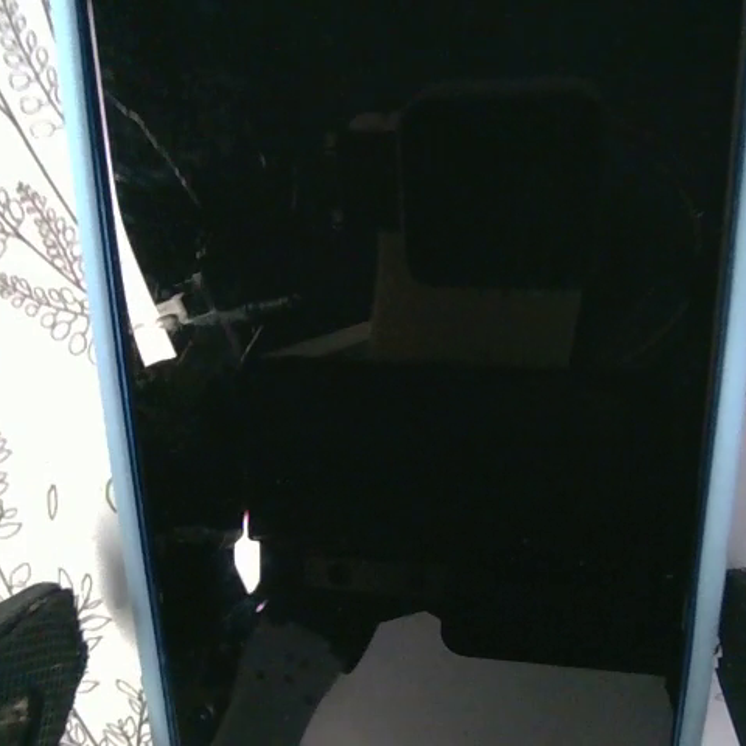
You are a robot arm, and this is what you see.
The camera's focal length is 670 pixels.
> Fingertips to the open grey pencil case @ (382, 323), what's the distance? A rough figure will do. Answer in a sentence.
There isn't an open grey pencil case in this view.
